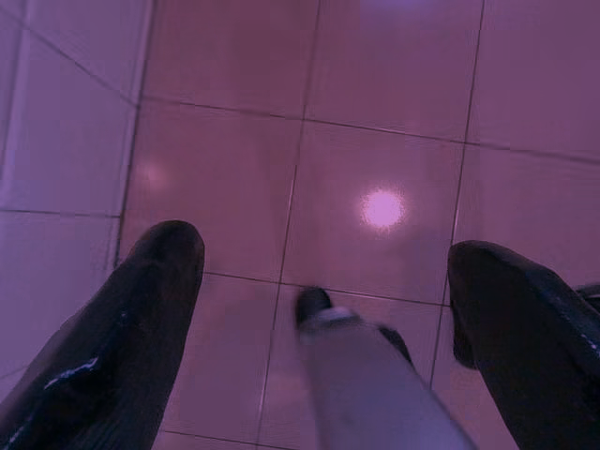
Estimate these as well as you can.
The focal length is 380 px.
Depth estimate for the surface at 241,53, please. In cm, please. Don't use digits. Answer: Sixty-four centimetres.
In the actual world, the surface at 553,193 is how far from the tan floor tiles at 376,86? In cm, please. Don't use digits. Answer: Thirty-six centimetres.
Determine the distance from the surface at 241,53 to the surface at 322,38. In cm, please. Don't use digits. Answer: Fourteen centimetres.
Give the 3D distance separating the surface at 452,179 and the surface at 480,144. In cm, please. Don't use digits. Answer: Eight centimetres.
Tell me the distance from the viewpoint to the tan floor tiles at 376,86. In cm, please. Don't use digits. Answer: Sixty-five centimetres.
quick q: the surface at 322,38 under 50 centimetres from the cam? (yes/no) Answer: No.
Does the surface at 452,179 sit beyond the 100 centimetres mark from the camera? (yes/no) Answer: No.
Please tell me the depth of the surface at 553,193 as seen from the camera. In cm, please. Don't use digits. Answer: Sixty-five centimetres.
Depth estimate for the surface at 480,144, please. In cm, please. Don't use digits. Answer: Sixty-five centimetres.
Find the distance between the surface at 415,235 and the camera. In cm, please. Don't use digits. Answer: Sixty-five centimetres.
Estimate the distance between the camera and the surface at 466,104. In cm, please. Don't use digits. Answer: Sixty-five centimetres.
